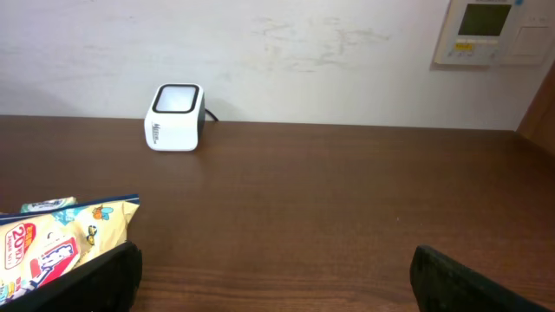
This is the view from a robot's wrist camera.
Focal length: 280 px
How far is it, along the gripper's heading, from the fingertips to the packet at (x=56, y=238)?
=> 0.12 meters
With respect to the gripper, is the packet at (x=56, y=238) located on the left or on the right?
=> left
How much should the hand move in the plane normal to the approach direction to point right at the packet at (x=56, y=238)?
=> left: 0.20 meters / down: 0.10 meters
